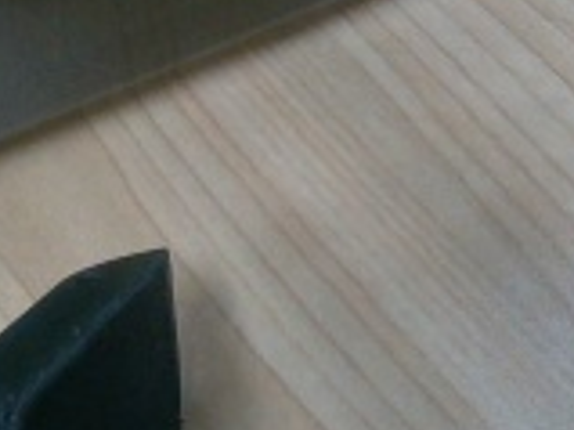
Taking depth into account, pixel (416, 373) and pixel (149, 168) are 0.052 metres apart.
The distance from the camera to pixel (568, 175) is 0.114 metres.
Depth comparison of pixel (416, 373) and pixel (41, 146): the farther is pixel (41, 146).
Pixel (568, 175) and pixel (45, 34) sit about 0.079 metres from each other.
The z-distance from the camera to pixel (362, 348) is 0.104 metres.
